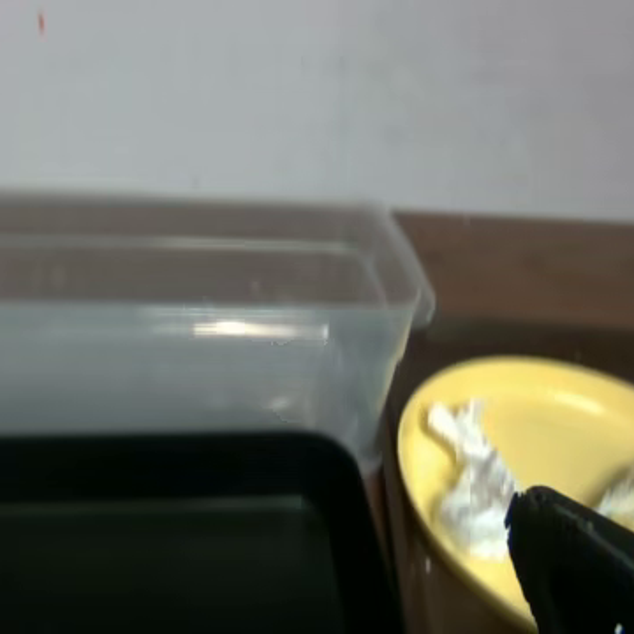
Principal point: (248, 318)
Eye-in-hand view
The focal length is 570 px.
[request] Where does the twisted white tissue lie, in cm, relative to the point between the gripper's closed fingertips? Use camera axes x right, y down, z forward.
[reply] 10.7, 5.1, 16.8
